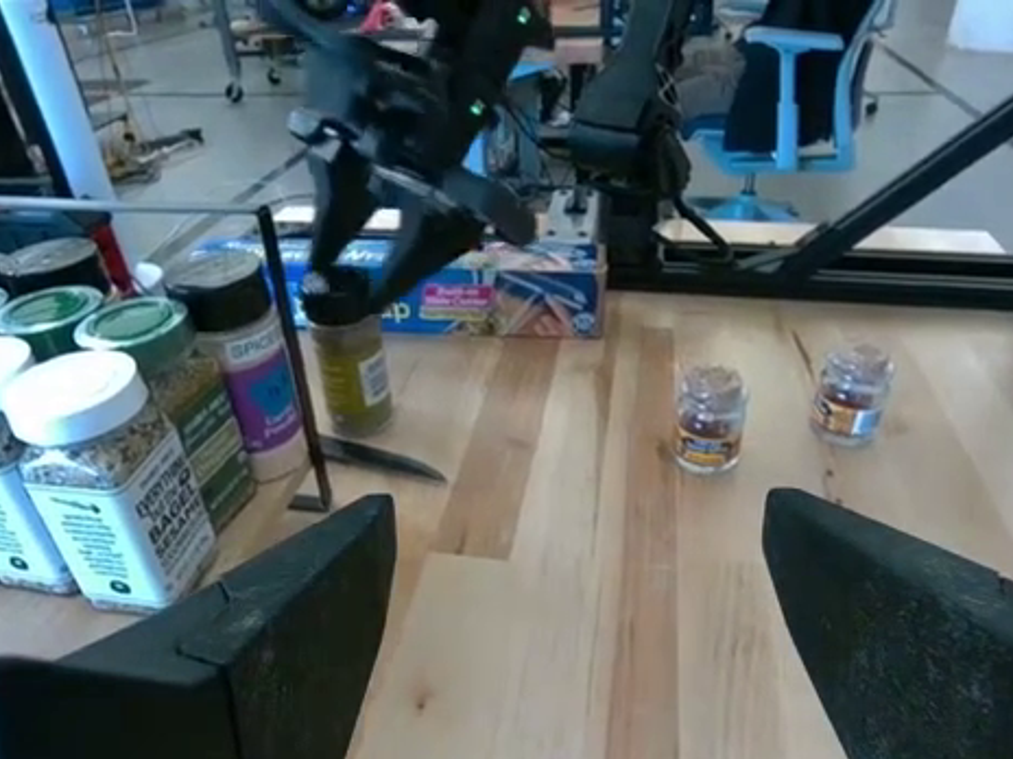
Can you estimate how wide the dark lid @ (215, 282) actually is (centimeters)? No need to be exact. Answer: Around 4 centimeters.
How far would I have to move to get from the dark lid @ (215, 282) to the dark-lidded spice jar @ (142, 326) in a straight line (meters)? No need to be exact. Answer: Around 0.04 meters.
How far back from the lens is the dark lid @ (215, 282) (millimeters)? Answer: Around 308 millimeters.
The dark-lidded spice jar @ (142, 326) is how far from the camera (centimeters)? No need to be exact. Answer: Around 29 centimeters.
